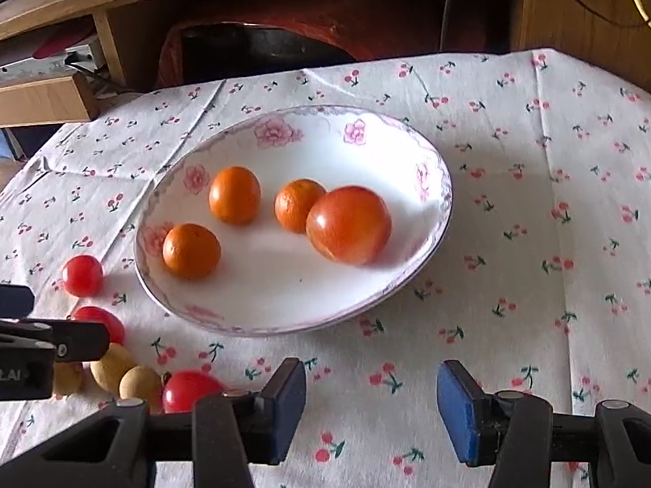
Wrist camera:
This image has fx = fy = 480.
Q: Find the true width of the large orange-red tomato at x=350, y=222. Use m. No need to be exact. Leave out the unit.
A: 0.04
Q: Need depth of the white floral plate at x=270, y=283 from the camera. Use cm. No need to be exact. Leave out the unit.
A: 26
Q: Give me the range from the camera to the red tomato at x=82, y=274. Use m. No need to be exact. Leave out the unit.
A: 0.26
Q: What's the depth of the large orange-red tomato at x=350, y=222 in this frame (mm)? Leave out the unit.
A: 238
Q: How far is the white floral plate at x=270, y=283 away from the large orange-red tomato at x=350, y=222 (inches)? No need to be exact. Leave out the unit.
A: 2
